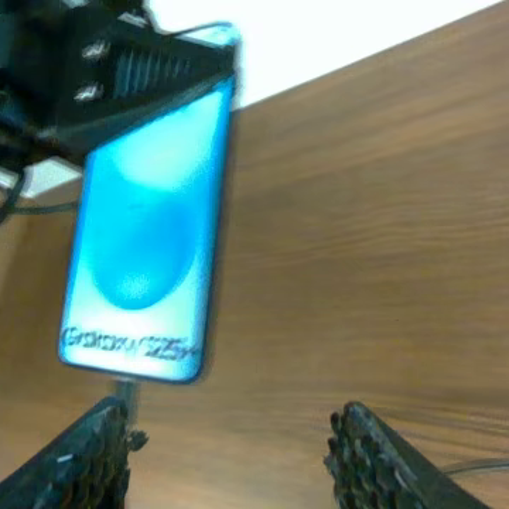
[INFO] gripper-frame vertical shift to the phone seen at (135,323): 3.5 centimeters down
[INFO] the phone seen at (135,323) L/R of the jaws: left
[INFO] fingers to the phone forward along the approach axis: 9.0 centimeters
